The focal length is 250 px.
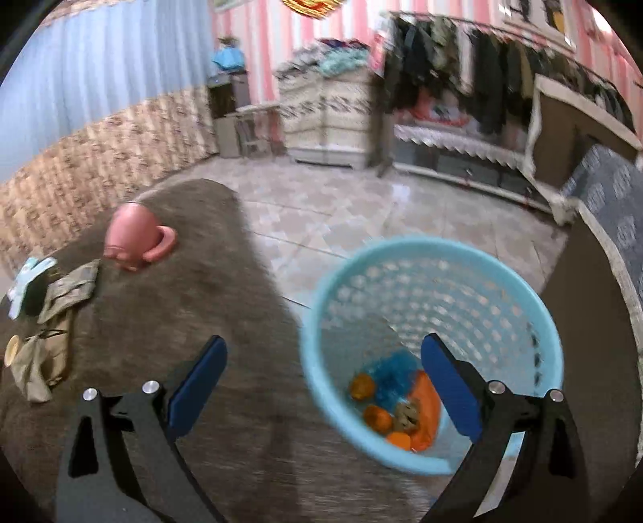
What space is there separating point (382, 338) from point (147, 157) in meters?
2.731

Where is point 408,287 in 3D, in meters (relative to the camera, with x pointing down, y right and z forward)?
(0.030, 0.110, 0.308)

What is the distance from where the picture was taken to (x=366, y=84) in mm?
1386

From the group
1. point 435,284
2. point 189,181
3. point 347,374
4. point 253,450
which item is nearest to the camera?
point 253,450

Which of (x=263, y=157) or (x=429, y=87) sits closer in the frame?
(x=429, y=87)

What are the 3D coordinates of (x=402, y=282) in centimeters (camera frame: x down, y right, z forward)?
(2.3, 10.0, 30.1)

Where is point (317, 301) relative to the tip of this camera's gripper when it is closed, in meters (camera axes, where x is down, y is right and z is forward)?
(-0.004, -0.006, 0.080)

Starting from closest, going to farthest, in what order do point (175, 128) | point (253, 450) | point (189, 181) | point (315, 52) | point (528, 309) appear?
point (253, 450) < point (528, 309) < point (189, 181) < point (315, 52) < point (175, 128)

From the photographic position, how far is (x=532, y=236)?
1121 millimetres

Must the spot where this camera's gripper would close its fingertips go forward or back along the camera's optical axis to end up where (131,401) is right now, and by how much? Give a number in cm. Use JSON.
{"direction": "back", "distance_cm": 7.9}

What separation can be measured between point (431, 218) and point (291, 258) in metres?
0.798

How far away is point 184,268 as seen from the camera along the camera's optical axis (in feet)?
0.815

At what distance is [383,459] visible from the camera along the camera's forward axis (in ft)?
0.360

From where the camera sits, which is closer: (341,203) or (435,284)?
(435,284)

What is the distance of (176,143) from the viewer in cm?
213.0

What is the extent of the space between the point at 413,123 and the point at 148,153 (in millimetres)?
2515

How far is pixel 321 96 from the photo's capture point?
1.558 meters

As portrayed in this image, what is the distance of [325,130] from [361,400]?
1.870 metres

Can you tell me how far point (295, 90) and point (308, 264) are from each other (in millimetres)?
1492

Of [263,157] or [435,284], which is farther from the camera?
[263,157]

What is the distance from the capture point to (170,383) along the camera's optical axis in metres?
0.065

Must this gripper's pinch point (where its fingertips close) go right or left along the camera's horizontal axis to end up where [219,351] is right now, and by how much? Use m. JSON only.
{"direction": "left", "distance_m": 0.046}

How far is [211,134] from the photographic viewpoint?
2.456m

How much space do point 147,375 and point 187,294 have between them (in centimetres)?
9.3

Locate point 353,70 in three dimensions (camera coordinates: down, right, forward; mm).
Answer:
(-1356, 216, 1334)

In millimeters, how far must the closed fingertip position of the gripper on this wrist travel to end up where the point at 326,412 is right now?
60

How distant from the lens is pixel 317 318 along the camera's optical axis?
19.7 cm
